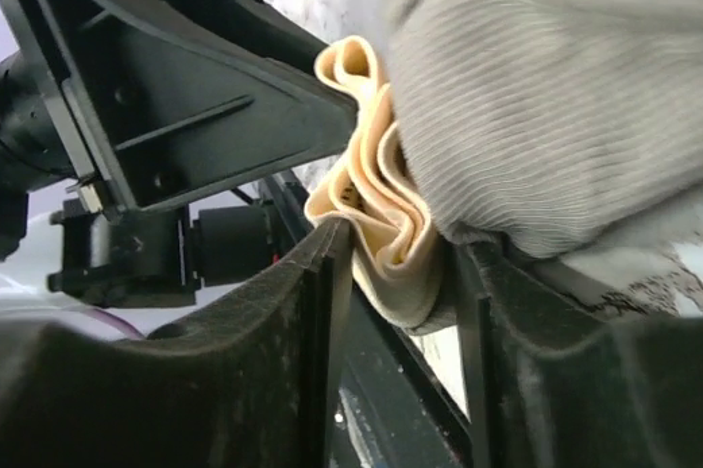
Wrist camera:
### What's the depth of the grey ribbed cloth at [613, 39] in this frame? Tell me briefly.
Estimated at 8.4 cm.

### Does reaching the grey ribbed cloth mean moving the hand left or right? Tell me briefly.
Going by the photo, right.

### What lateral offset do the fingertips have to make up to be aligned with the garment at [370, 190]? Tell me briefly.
About 0.8 cm to the left, I think.

